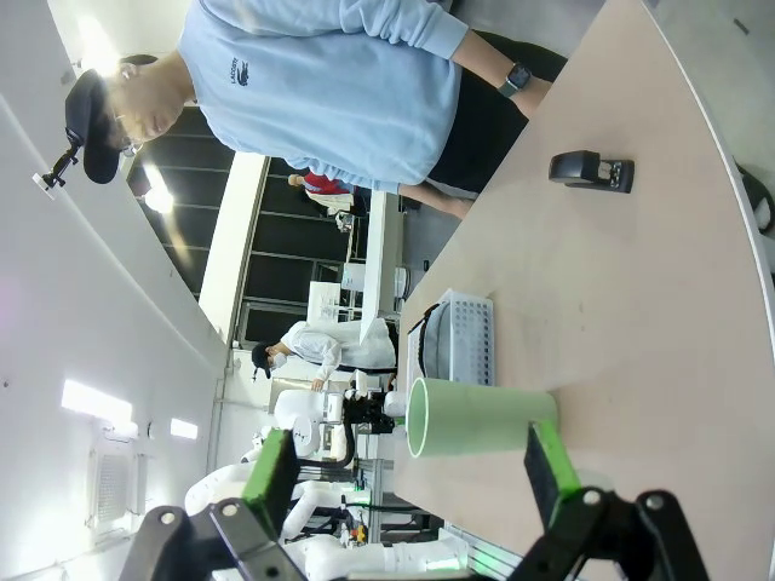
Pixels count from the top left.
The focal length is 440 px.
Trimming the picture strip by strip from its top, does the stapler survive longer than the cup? no
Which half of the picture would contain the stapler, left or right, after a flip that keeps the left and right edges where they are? right
